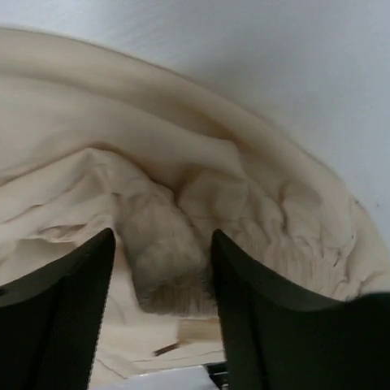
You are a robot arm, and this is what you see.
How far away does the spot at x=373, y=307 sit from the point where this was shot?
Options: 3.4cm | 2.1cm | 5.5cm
3.4cm
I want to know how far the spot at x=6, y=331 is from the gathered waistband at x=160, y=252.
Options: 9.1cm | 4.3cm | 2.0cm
9.1cm
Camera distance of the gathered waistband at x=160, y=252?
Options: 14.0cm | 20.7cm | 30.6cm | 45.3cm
14.0cm
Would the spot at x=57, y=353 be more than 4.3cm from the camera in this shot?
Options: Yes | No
Yes
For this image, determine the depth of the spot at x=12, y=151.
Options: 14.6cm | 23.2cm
14.6cm
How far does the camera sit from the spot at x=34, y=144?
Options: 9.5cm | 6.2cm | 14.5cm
14.5cm
